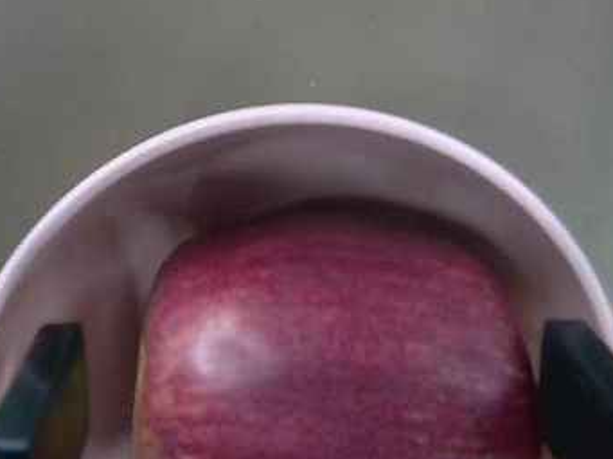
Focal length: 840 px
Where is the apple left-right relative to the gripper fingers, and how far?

right 0.3 cm

